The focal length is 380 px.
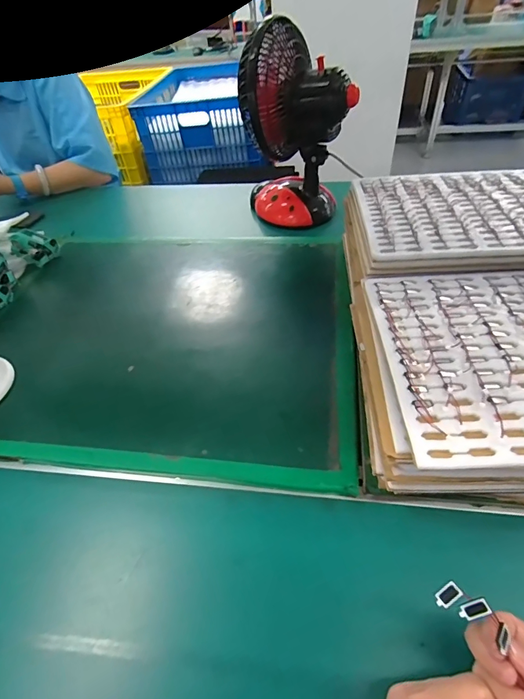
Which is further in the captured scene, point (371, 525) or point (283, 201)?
point (283, 201)

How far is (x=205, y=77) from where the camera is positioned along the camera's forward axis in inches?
65.14

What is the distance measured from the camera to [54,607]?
13.74 inches

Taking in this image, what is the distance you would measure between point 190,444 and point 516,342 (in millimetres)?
352

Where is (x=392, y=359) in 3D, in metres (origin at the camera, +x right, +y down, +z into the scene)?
(0.124, 0.009, 0.359)

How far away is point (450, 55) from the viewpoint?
209.0 centimetres

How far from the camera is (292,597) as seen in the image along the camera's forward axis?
1.239 ft

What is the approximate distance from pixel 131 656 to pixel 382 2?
148.6 centimetres

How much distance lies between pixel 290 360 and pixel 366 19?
1158mm

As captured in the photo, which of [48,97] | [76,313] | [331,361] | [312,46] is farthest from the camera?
[312,46]

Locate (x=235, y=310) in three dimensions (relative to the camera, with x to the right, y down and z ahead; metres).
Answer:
(-0.043, -0.061, 0.602)

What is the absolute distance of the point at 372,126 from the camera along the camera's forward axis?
4.244ft

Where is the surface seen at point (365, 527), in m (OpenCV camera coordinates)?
(0.110, 0.189, 0.405)

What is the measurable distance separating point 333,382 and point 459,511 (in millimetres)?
189

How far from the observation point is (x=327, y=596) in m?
0.38

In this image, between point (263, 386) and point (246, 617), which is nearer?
point (246, 617)

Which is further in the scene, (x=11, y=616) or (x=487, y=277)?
(x=487, y=277)

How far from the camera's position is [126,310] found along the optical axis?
66.8 cm

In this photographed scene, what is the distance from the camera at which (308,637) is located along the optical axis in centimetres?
36.3

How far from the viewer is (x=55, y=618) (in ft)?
1.13

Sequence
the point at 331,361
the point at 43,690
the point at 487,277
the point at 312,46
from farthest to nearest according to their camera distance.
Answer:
1. the point at 312,46
2. the point at 331,361
3. the point at 487,277
4. the point at 43,690

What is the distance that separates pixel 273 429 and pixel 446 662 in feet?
0.88

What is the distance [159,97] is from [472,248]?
1.52 metres
